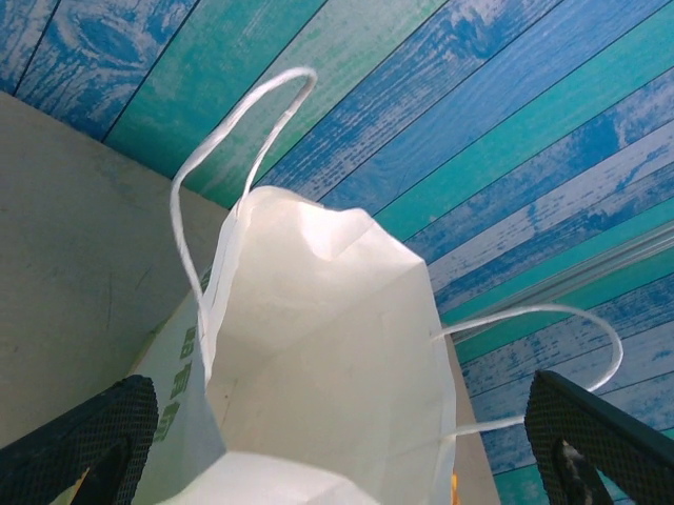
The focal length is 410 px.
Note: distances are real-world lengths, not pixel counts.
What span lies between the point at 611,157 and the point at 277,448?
25.61 inches

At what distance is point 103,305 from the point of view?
15.65 inches

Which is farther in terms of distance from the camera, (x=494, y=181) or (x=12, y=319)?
(x=494, y=181)

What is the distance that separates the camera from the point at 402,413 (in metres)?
0.268

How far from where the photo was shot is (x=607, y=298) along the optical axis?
32.62 inches

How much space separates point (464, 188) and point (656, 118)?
28.7 cm

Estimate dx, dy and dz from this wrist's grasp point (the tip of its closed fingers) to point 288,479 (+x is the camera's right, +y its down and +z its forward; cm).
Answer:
(-2.0, 5.3, 5.9)

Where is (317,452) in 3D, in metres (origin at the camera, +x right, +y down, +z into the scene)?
(-0.017, 0.156, 0.318)

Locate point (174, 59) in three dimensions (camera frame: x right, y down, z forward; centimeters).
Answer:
(-18.3, -21.5, 45.3)

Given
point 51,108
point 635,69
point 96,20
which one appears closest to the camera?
point 96,20

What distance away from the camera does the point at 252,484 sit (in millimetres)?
149

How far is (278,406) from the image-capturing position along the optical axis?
383 millimetres

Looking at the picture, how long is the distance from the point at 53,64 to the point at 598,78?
65.9 cm

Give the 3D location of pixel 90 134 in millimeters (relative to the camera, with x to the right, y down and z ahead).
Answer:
(-308, -147, 503)

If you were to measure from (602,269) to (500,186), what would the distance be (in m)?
0.362

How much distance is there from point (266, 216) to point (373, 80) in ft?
0.981

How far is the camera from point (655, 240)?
2.623 feet

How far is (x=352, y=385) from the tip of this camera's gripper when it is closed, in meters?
0.238

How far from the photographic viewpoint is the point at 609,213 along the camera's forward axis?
2.459 feet

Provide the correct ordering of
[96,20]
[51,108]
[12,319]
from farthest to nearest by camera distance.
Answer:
[51,108]
[96,20]
[12,319]

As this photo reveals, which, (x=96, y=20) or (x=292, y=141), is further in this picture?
(x=292, y=141)

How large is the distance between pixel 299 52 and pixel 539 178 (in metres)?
0.434

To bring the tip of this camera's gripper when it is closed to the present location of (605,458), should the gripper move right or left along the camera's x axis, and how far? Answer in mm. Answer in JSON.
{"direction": "right", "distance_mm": 44}

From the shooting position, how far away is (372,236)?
0.310 m

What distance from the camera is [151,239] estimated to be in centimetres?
47.8

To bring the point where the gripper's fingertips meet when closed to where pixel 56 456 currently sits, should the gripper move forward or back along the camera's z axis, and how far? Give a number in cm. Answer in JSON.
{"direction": "back", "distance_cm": 3.1}

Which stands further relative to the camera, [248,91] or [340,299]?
[248,91]
